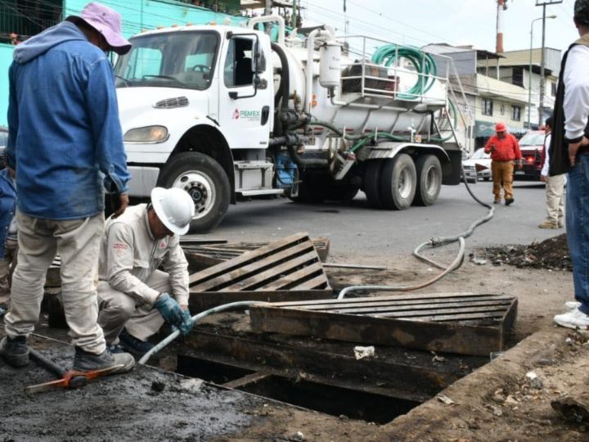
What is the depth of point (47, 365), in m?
3.809
